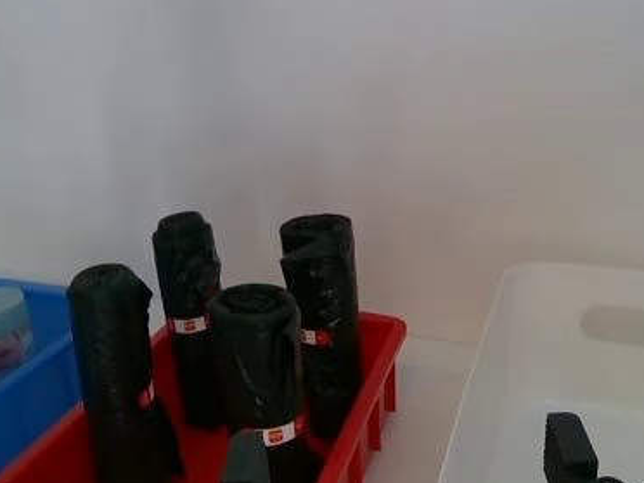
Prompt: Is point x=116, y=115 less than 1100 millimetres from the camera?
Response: Yes

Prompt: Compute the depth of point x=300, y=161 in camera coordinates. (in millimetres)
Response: I'd say 598 millimetres.

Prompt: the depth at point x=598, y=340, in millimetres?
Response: 484 millimetres, roughly.

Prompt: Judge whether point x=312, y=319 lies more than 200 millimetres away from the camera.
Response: Yes

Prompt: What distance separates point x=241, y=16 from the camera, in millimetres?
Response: Its depth is about 567 millimetres.

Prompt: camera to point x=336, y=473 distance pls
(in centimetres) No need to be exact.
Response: I'd say 36 centimetres.

